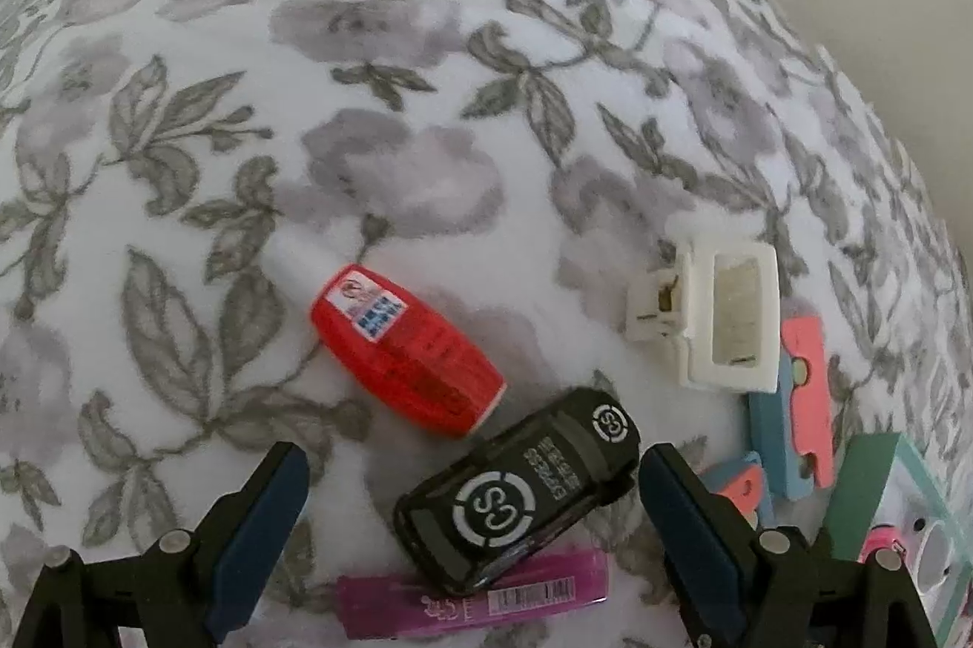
Sliding the purple tube over to the black toy car would move it in the image in this vertical direction: up.
Along the image's vertical axis, the red bottle is displaced from the purple tube in this direction: up.
